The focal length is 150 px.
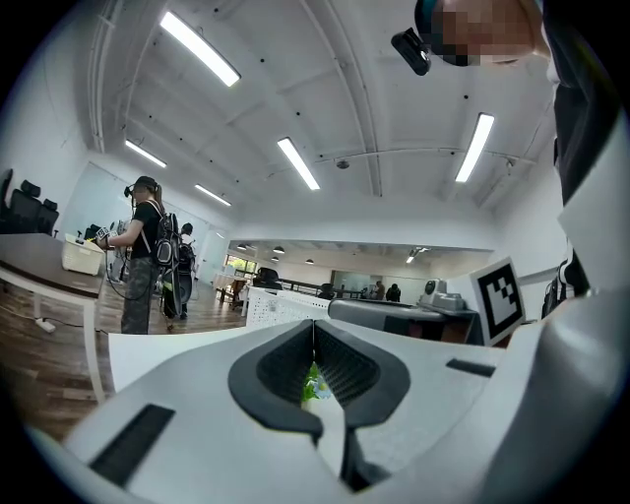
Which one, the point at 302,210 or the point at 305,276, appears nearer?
the point at 302,210

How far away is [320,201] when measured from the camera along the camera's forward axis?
418.0cm

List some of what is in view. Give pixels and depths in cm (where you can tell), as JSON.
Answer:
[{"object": "flowers", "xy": [311, 384]}, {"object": "table", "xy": [168, 349]}, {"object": "backpack", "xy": [165, 253]}, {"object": "basket", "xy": [280, 308], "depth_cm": 43.9}]

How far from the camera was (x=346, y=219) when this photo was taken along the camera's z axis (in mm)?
3737

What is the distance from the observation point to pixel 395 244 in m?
3.108

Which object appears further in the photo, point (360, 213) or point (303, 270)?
point (303, 270)

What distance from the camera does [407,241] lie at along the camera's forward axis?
300.0 cm

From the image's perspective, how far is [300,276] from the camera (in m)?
5.567

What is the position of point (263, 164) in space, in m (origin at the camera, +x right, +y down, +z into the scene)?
(-1.326, -2.228, 3.492)

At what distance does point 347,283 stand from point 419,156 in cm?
440.1

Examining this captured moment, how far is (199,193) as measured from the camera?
4.139 meters

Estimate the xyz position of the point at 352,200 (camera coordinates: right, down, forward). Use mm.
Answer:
(1039, -1302, 3758)

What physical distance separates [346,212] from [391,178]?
137.6cm

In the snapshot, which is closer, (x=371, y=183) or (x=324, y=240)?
(x=371, y=183)

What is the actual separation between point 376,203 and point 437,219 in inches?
59.07

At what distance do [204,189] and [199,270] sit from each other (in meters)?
3.313

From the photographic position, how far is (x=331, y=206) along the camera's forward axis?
399.6cm

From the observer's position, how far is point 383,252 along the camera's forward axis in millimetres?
5156
